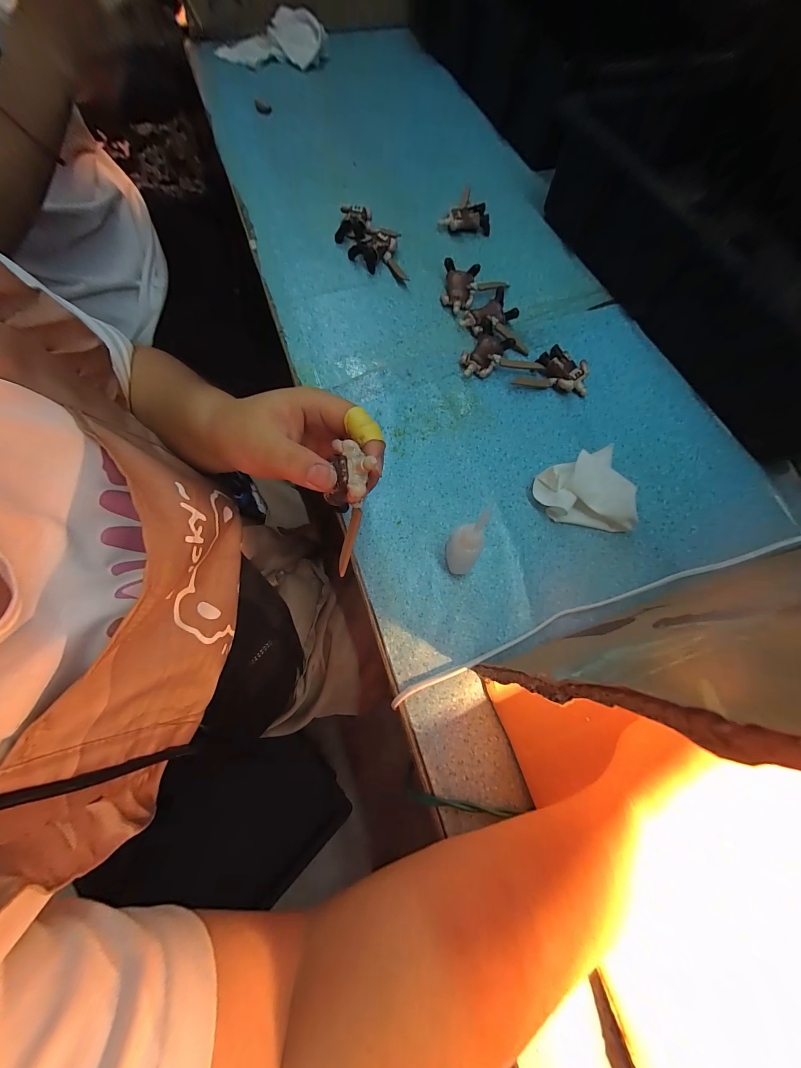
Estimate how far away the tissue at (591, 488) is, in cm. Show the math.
Endpoints: (531, 488), (636, 488)
Physical span ≈ 9.4 cm
Span in pixels = 636 − 531 = 105 px
Focal length ≈ 340 px
Distance from the camera = focal length × physical span ÷ span in pixels = 340 × 9.4 ÷ 105 = 30.4 cm
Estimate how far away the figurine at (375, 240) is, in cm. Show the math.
Endpoints: (340, 222), (407, 279)
Physical span ≈ 10.6 cm
Span in pixels = √((407 − 340)² + (279 − 222)²) = 88 px
Distance from the camera = focal length × physical span ÷ span in pixels = 340 × 10.6 ÷ 88 = 41.0 cm
